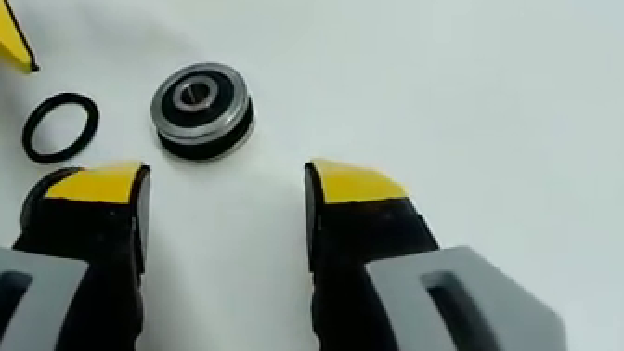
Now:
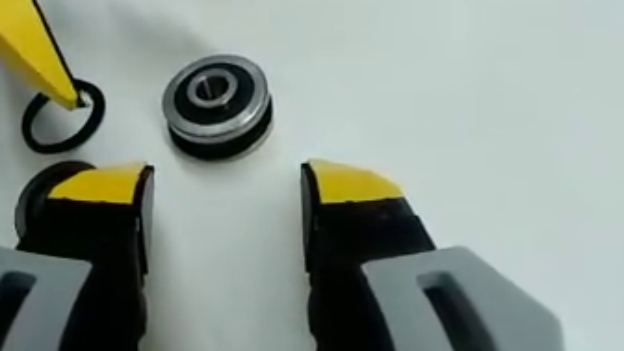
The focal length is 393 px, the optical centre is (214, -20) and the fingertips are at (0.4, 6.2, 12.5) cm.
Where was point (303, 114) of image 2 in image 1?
[287, 115]
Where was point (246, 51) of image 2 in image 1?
[224, 57]
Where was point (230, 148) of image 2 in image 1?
[214, 148]
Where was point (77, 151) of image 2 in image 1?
[73, 159]
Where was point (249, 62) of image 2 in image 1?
[229, 68]
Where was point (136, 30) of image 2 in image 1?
[111, 35]
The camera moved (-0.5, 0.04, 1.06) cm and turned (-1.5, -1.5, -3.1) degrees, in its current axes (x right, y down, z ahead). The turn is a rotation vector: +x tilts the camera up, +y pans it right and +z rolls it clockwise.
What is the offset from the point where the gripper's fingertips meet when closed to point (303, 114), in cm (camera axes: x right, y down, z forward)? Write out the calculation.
In image 1: (287, 115)
Lens distortion: too large to triangulate
Estimated depth ≈ 14.6 cm
Right of the camera ≈ 3.5 cm
Down from the camera ≈ 5.3 cm
From the fingertips = (right, down, depth) − fingertips = (3.5, 5.3, 14.6) − (0.4, 6.2, 12.5) = (3.1, -0.9, 2.1) cm
Between the fingers? no
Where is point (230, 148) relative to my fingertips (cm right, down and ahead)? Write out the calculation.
In image 1: (214, 148)
Lens distortion: too large to triangulate
Estimated depth ≈ 13.4 cm
Right of the camera ≈ 0.6 cm
Down from the camera ≈ 6.1 cm
From the fingertips = (right, down, depth) − fingertips = (0.6, 6.1, 13.4) − (0.4, 6.2, 12.5) = (0.2, -0.1, 0.9) cm
Between the fingers? maybe
